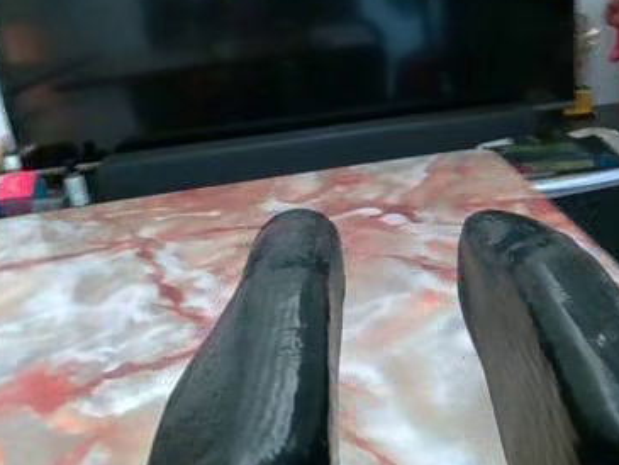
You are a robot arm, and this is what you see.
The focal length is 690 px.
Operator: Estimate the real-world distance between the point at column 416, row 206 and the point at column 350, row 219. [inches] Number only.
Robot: 2.7
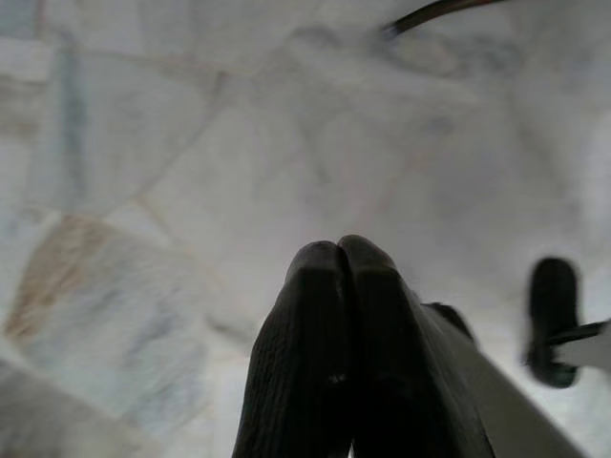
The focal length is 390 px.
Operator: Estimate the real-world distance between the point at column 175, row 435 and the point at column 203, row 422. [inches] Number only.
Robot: 2.5
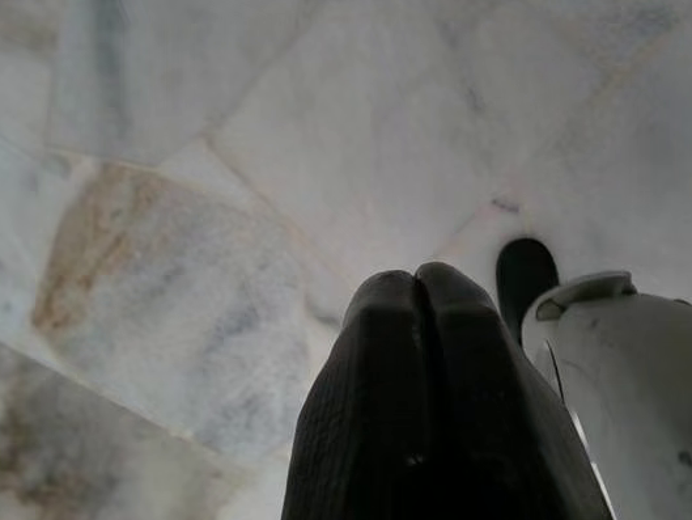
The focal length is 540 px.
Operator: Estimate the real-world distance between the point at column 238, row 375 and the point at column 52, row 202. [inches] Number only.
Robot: 14.5
